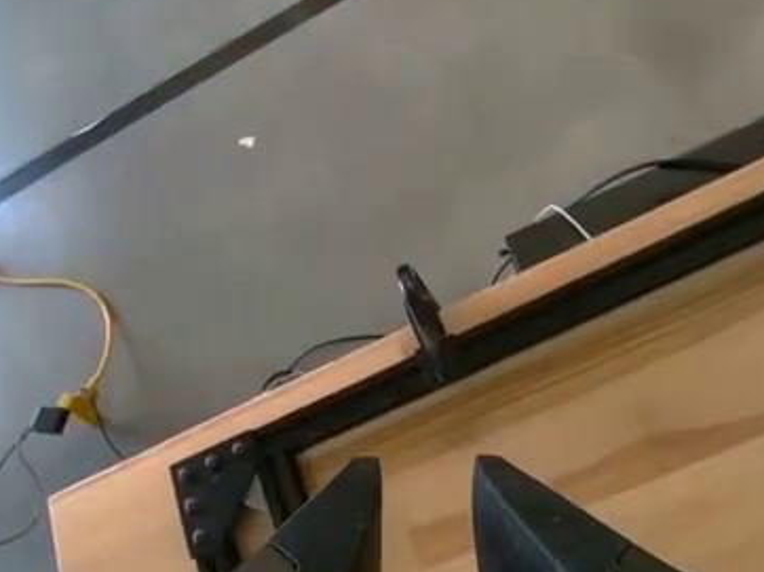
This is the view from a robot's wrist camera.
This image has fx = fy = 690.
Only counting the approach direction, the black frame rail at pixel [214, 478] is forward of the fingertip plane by 276 mm.
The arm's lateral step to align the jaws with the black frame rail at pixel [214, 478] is 108 mm to the left.
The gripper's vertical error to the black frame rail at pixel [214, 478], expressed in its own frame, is 150 mm down.
